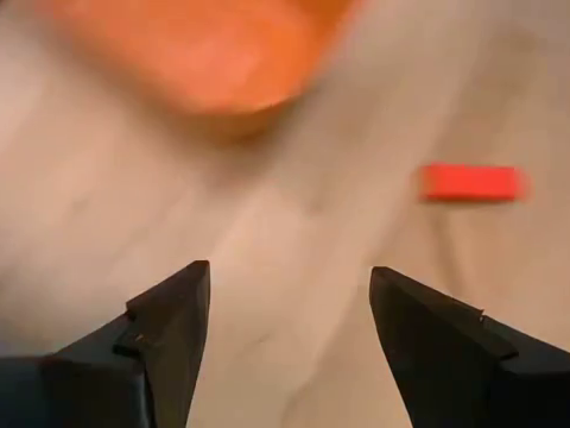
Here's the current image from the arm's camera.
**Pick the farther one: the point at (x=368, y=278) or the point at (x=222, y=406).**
the point at (x=368, y=278)

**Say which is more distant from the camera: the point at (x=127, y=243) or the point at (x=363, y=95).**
the point at (x=363, y=95)

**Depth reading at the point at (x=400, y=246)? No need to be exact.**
about 0.27 m

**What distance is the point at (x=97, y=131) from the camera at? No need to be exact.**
about 0.24 m

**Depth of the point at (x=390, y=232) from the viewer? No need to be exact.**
about 0.27 m

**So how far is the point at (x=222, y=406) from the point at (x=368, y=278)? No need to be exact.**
about 0.12 m

